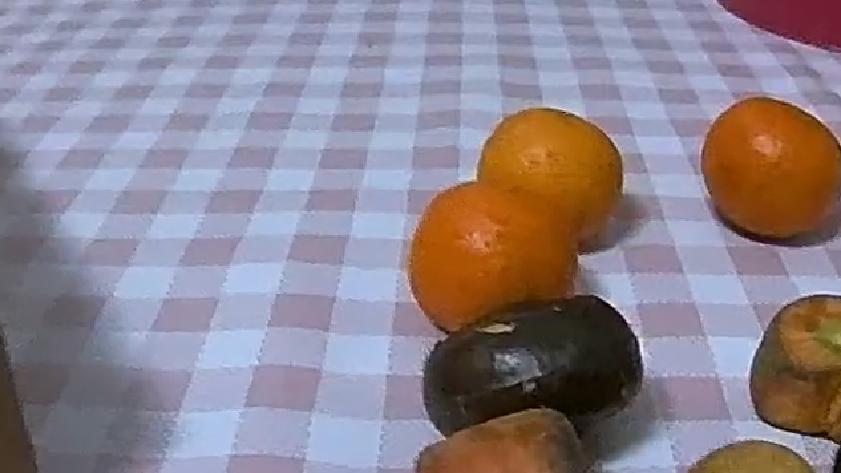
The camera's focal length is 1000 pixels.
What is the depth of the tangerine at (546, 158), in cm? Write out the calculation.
True span ≈ 3.7 cm
Endpoints: (497, 126), (616, 203)
Span in the image = sqrt((616 - 497)^2 + (203 - 126)^2) = 142 px
Distance from the camera = focal length * true span / span in the image = 1000 * 3.7 / 142 = 26.1 cm
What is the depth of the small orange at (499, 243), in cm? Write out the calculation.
True span ≈ 3.7 cm
Endpoints: (408, 271), (567, 223)
Span in the image = sqrt((567 - 408)^2 + (271 - 223)^2) = 166 px
Distance from the camera = focal length * true span / span in the image = 1000 * 3.7 / 166 = 22.3 cm
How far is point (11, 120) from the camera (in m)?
0.343
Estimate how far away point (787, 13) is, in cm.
42.7
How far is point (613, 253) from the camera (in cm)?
26.7
